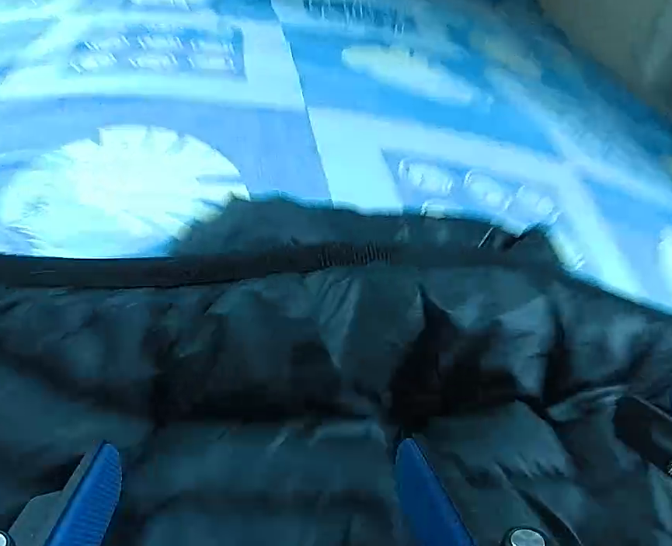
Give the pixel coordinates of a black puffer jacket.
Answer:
(254, 366)

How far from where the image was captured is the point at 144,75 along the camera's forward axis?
340 mm

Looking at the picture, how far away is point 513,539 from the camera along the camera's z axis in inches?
2.75

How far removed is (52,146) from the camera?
0.253 metres

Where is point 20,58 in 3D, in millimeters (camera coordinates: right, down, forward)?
(-275, -209, 334)

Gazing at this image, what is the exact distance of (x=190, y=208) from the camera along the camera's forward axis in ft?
0.800

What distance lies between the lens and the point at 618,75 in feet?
3.139

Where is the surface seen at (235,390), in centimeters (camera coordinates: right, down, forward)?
(-3.2, 3.7, 14.6)

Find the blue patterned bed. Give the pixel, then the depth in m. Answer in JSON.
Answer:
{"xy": [130, 78], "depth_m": 0.333}

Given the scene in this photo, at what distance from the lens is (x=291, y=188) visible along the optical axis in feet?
0.913

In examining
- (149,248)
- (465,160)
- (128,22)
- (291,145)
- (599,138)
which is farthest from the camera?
(599,138)

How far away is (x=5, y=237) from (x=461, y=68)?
51.4 cm

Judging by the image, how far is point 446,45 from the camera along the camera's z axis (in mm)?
587

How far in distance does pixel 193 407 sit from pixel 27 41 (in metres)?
0.439

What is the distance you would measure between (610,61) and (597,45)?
8.0 cm

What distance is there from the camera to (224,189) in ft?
0.859

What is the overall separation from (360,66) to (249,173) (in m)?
0.235

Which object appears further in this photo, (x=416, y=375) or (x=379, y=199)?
(x=379, y=199)

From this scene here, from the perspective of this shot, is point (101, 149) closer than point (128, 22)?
Yes
